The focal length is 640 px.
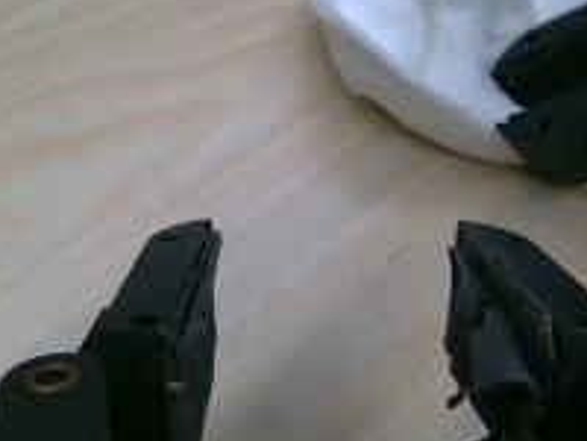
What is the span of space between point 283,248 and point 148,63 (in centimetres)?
6.6

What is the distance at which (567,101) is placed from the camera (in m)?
0.14

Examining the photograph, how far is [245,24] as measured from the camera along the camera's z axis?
183 mm

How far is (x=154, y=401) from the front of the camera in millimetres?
71

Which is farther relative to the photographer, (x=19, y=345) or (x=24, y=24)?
(x=24, y=24)

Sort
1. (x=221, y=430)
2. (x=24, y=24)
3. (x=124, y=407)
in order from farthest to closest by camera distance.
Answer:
(x=24, y=24) > (x=221, y=430) > (x=124, y=407)

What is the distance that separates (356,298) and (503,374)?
0.06 meters

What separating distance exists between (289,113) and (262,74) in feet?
0.05

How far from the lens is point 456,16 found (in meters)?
0.16

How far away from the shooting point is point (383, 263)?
0.14 m

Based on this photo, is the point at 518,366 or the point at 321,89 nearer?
the point at 518,366

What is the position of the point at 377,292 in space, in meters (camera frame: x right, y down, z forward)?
(0.018, 0.016, 0.140)

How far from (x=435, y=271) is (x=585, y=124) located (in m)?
0.04

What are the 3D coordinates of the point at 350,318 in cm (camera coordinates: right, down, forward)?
(1.2, 2.1, 13.5)

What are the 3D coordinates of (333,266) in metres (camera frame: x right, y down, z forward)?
(0.009, 0.010, 0.142)

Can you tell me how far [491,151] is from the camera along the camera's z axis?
156mm

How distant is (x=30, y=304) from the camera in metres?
0.13

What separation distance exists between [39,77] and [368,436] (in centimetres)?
12.0

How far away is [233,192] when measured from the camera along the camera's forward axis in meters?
0.15

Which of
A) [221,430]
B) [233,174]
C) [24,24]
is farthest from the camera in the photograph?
[24,24]

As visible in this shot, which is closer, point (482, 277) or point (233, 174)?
point (482, 277)

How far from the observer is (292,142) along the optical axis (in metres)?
0.16
